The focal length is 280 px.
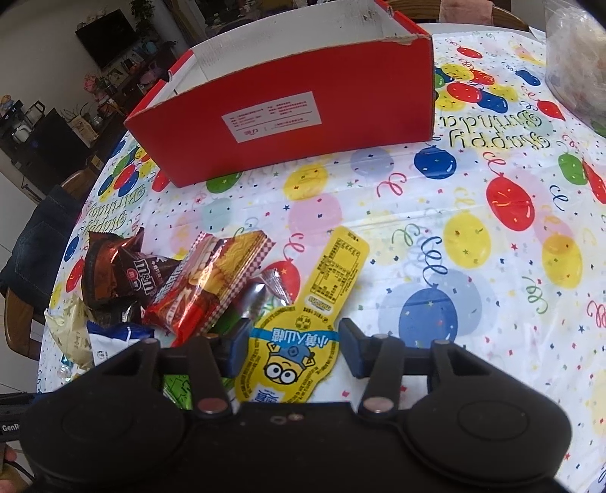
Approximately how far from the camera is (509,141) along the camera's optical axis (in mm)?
197

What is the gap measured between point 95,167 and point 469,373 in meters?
2.51

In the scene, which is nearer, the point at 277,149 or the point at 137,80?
the point at 277,149

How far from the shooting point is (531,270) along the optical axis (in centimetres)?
14.6

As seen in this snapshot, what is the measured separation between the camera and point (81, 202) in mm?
517

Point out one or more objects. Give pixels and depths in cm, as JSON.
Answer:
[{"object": "yellow Minions-shaped pouch", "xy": [303, 329], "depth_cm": 14.2}]

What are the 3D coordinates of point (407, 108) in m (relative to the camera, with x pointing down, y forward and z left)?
(-0.124, 0.197, -0.092)

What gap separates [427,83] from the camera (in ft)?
0.56

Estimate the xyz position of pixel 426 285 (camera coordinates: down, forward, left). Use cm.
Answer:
(1.8, 17.0, -8.4)

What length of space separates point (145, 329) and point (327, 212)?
165mm

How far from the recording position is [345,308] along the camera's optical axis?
0.590 feet

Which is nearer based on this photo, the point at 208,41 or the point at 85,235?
the point at 208,41

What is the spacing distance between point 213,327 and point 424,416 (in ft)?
0.49

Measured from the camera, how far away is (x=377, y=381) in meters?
0.07

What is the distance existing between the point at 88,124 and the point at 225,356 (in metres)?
2.80

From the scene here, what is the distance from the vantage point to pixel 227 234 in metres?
0.24

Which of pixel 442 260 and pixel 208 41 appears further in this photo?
pixel 208 41

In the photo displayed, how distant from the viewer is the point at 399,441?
0.148 ft
